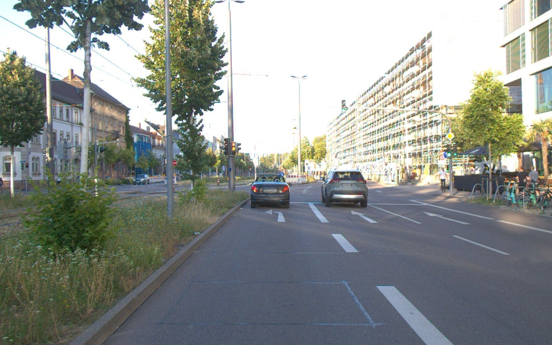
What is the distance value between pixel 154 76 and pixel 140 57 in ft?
2.51

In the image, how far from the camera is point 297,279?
24.2 ft

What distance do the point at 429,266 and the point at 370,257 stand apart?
1148 millimetres

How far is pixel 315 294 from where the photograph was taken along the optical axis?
21.3 feet

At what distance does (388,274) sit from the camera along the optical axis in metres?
7.77

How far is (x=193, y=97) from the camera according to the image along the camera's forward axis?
1790cm

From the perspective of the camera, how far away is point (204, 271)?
7.92 metres

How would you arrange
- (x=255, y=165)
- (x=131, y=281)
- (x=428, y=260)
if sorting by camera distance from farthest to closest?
(x=255, y=165), (x=428, y=260), (x=131, y=281)

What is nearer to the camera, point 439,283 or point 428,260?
point 439,283

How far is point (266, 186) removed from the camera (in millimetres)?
21278

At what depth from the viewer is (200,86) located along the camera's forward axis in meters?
18.2

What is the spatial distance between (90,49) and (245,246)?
4.92 m

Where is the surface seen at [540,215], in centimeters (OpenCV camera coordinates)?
(1008, 157, 1927)

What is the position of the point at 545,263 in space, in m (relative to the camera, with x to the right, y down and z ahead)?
(4.70, 1.52, 8.80)

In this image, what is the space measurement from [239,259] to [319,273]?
5.75 ft

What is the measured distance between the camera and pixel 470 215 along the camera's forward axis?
19.1 metres

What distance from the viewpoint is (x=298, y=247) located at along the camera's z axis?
10.6 metres

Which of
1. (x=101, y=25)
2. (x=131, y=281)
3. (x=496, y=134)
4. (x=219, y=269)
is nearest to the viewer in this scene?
(x=131, y=281)

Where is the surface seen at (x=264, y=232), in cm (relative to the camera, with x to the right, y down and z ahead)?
(-28, 147, 1310)

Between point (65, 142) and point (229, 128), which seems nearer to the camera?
point (229, 128)

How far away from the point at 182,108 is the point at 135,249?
10488mm

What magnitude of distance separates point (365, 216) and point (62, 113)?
67856 millimetres

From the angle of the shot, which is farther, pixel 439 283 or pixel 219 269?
pixel 219 269
